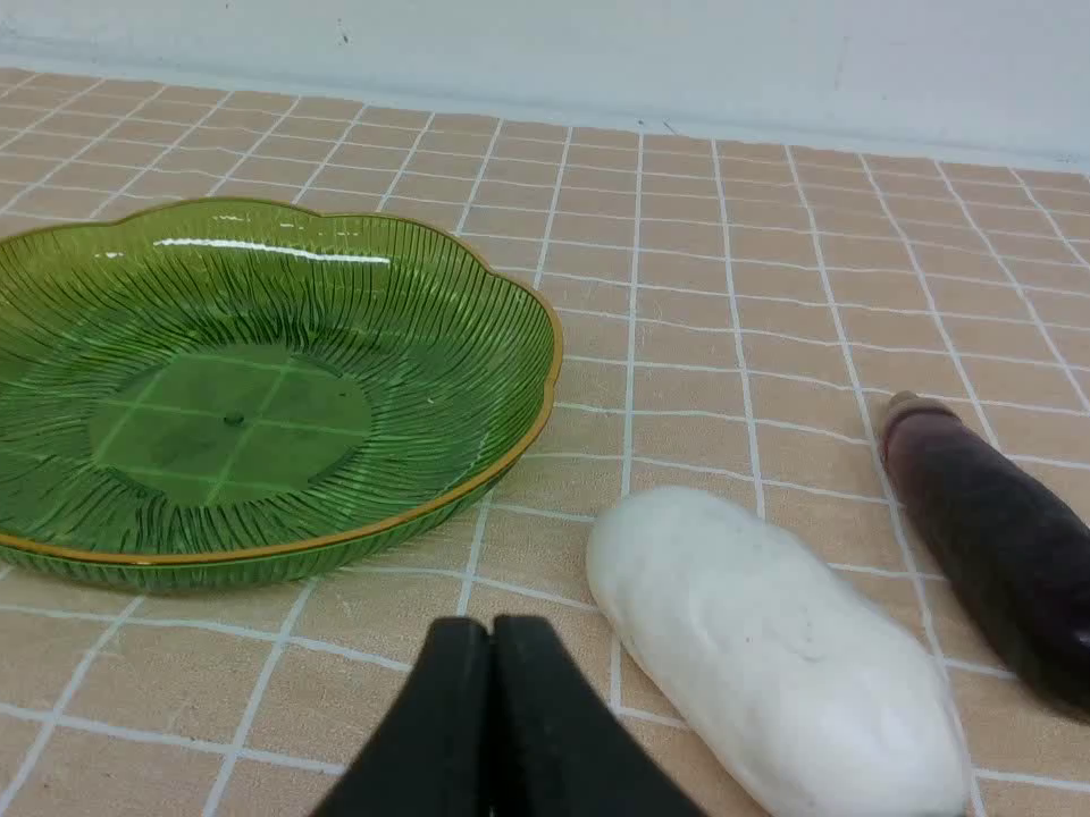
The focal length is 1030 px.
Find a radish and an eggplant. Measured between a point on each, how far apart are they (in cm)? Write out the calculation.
Radish: pixel (774, 659), depth ≈ 25.2 cm
Eggplant: pixel (1013, 556), depth ≈ 30.8 cm
Gap in the image plane ≈ 9.0 cm
Depth gap = 30.8 - 25.2 = 5.6 cm
Straight-line distance = √(gap in the image plane² + depth gap²) = √(9.0² + 5.6²) = 10.6 cm
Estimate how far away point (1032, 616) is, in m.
0.294
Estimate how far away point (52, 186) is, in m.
0.603
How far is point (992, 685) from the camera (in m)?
0.311
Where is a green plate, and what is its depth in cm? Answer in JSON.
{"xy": [436, 510], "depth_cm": 31.6}
